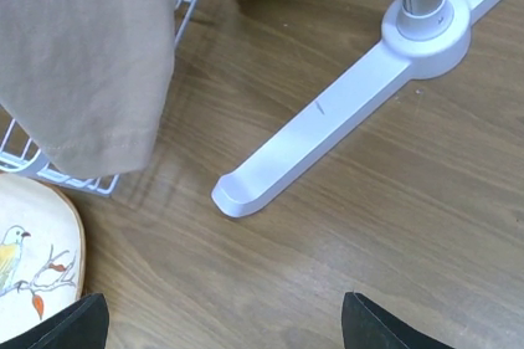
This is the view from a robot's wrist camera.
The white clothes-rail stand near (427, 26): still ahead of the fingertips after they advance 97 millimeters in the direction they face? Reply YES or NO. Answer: YES.
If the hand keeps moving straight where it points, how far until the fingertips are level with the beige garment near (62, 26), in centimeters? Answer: 12.1
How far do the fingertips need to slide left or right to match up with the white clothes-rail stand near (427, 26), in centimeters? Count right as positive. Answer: +12.7
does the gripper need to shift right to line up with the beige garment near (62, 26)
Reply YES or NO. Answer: NO.
